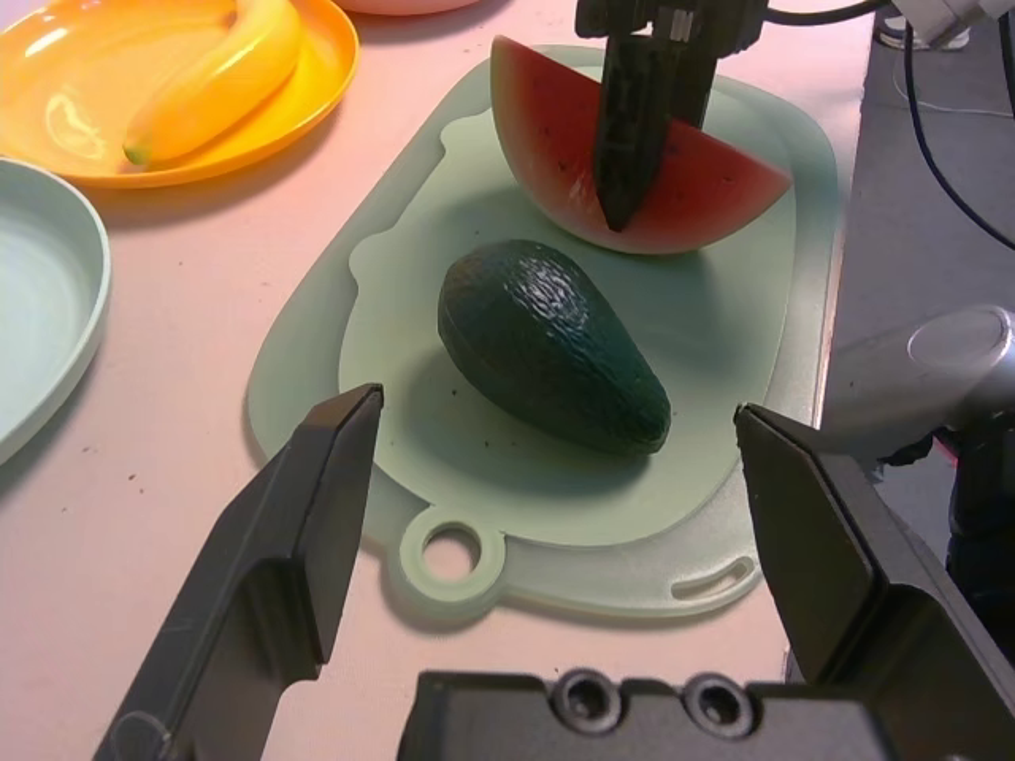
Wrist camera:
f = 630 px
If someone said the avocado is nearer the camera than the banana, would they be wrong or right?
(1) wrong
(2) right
2
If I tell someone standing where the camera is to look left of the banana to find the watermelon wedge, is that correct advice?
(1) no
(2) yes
1
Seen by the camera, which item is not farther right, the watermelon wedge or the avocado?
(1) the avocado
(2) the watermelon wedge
1
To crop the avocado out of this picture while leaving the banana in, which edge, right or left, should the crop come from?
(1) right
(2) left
1
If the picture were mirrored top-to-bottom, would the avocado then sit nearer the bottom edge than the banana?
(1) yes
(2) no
2
